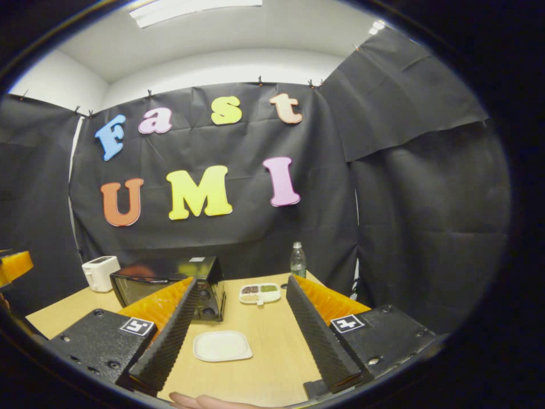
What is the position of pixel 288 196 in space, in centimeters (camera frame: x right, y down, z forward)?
(9.3, -4.9, 103.0)

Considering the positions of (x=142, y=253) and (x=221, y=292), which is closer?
(x=221, y=292)

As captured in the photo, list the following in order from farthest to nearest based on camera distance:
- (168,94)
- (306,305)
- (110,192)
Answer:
1. (168,94)
2. (110,192)
3. (306,305)

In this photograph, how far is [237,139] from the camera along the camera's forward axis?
101.8cm

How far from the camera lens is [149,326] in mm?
54

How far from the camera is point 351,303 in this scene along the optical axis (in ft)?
0.32

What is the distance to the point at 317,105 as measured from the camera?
1.15 meters

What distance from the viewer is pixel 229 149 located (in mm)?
1006

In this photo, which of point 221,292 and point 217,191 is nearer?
point 221,292

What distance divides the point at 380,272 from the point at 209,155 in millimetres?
1271

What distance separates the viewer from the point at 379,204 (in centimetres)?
88.5

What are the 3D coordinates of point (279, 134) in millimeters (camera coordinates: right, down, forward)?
(60, -496, 1068)

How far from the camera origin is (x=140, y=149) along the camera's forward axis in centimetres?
86.3

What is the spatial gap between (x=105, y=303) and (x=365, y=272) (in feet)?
4.72

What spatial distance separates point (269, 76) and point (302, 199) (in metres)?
1.15

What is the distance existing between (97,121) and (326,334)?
1.69m

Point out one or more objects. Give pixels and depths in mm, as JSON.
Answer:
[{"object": "empty plate", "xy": [222, 345], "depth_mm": 332}]

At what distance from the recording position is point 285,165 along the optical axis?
3.424 feet
